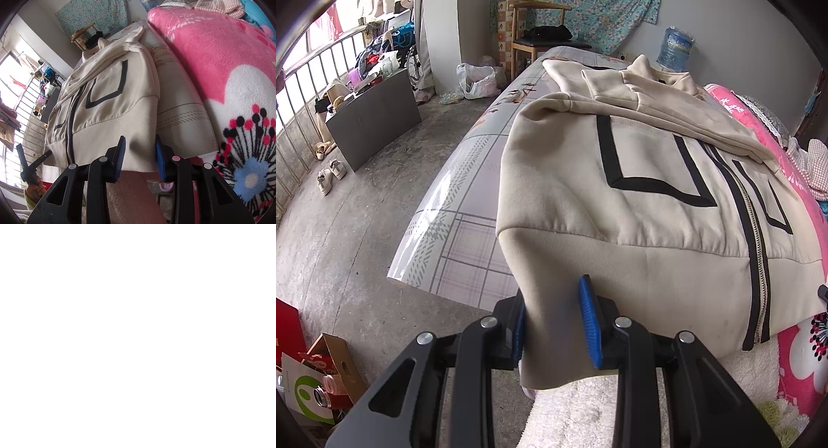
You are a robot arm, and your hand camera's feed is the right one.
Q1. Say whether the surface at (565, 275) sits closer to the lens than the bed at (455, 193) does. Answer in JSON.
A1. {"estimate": true}

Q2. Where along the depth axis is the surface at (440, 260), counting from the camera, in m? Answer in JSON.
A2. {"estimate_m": 0.13}

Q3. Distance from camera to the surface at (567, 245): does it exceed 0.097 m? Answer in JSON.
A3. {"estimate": true}

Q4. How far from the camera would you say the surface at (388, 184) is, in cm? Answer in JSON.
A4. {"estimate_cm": 76}

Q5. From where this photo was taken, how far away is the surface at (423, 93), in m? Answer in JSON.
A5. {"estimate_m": 1.15}

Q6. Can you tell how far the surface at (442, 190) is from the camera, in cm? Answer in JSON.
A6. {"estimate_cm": 16}

